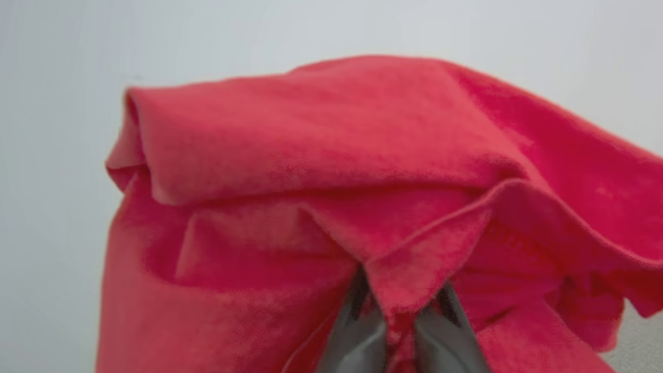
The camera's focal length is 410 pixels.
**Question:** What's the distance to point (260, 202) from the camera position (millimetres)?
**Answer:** 98 millimetres, roughly.

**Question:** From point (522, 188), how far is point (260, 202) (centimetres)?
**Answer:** Around 5.9 centimetres, point to point.

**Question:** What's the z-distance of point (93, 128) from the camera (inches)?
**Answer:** 19.5 inches.

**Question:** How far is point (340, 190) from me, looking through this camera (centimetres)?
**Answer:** It's about 9.3 centimetres away.

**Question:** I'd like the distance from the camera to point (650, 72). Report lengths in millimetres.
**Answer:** That's 912 millimetres.

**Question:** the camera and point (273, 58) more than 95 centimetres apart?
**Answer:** no

